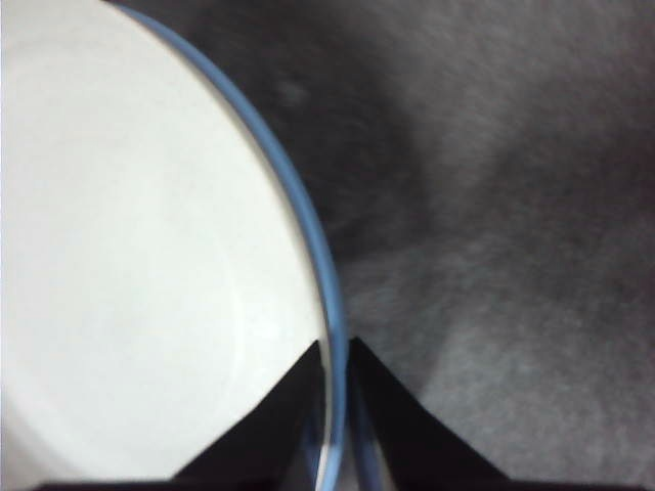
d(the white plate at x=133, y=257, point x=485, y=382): 120 millimetres
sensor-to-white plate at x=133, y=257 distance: 158 millimetres
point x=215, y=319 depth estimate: 150 millimetres
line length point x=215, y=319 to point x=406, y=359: 62 millimetres
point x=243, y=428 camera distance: 80 millimetres
